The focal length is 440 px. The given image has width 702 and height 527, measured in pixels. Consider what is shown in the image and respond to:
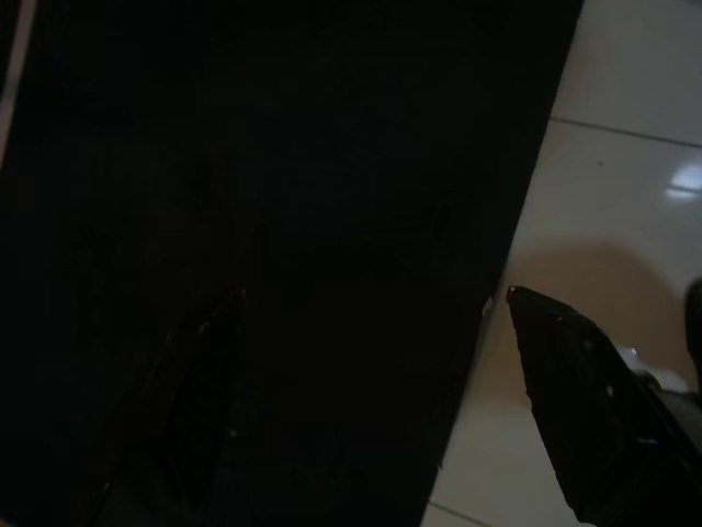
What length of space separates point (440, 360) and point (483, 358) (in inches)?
2.06

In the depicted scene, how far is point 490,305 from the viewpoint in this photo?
51.5 centimetres

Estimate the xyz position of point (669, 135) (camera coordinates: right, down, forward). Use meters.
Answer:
(0.387, -0.157, 0.527)

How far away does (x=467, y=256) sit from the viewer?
0.516 m

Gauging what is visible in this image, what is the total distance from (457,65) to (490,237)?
0.207 meters

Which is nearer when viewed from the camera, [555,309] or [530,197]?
[555,309]

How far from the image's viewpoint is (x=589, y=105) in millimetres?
532

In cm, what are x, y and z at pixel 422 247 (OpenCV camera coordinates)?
(8.5, -2.0, 52.0)

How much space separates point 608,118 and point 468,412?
0.399 m

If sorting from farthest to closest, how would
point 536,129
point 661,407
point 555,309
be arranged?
point 536,129
point 555,309
point 661,407

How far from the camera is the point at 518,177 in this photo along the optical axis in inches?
19.98

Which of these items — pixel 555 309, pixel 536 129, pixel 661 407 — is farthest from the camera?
pixel 536 129

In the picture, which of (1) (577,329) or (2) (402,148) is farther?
(2) (402,148)

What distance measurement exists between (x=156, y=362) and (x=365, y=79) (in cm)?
51.6

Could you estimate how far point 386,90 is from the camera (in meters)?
0.524

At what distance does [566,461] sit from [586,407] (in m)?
0.015

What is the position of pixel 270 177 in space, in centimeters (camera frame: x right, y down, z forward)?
(-10.1, -10.8, 54.7)

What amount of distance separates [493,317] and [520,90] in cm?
26.8

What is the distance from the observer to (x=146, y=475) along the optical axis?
0.065 m

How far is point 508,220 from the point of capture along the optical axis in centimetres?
50.9

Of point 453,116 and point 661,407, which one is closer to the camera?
point 661,407

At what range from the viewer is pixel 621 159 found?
537 millimetres

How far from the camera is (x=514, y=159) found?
50.8cm
